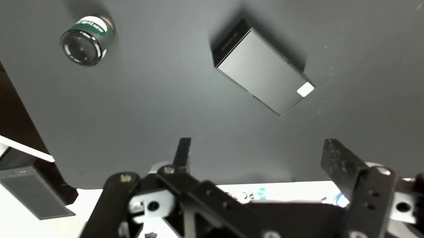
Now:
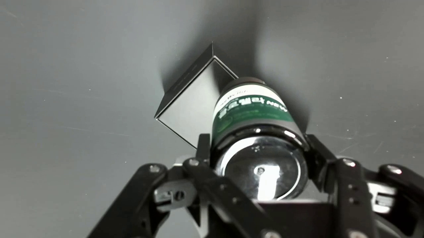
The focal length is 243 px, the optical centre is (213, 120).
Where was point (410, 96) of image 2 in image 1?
[370, 41]
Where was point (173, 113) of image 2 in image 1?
[226, 64]
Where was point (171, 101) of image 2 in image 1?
[225, 56]
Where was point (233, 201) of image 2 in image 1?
on the gripper
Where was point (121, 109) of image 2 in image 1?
[183, 66]
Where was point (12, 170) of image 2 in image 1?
[108, 115]
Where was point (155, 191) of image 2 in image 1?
on the gripper
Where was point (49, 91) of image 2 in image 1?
[137, 58]
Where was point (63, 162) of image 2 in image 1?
[142, 107]
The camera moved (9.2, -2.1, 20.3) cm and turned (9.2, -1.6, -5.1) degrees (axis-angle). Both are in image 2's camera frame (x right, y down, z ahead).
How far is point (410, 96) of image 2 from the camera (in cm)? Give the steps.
Same point in image 1: (370, 41)
Lens distortion: small
Without the rotation = (370, 41) rotated by (-9.2, 1.6, 5.1) degrees = (379, 95)
Shift in x = 379 - 410 = -31 px
Pixels from centre = 379 - 213 = 166 px
Depth = (focal length * move right - pixels from centre * move ahead) / shift = (243 * 9.2 - 166 * 20.3) / (-31) = (2235.6 - 3369.8) / (-31) = -1134.2 / (-31) = 36.6 cm
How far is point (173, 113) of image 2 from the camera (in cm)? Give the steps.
Same point in image 1: (226, 64)
Lens distortion: small
Without the rotation = (226, 64) rotated by (-9.2, 1.6, 5.1) degrees = (236, 105)
Shift in x = 236 - 173 = 63 px
Pixels from centre = 236 - 213 = 23 px
Depth = (focal length * move right - pixels from centre * move ahead) / shift = (243 * 9.2 - 23 * 20.3) / 63 = (2235.6 - 466.9) / 63 = 1768.7 / 63 = 28.1 cm
